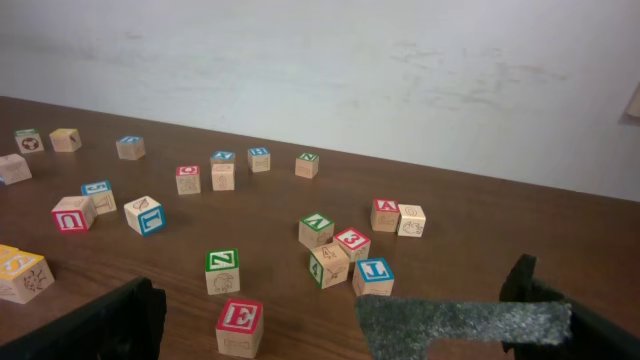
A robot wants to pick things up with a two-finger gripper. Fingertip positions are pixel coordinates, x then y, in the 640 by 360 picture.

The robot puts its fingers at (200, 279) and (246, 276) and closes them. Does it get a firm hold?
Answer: Yes

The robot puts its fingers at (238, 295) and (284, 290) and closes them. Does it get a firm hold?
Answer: No

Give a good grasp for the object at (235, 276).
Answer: [[196, 281], [249, 274]]

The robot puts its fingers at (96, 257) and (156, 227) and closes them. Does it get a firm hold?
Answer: No

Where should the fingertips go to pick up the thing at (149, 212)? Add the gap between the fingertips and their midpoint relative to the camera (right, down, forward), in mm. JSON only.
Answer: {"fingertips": [[124, 215], [171, 225]], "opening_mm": 64, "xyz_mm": [-206, 51, 393]}

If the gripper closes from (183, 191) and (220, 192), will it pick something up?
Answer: No

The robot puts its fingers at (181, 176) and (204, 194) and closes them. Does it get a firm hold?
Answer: Yes

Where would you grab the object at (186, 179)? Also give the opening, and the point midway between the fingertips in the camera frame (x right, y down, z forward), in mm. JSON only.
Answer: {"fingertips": [[173, 187], [205, 183]], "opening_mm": 45, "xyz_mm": [-186, 9, 473]}

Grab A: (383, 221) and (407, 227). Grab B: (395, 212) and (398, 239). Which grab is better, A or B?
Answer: B

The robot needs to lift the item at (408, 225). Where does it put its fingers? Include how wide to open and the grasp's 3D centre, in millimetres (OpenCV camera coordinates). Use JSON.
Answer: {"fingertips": [[362, 216], [429, 231]], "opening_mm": 87, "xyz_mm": [103, 60, 427]}

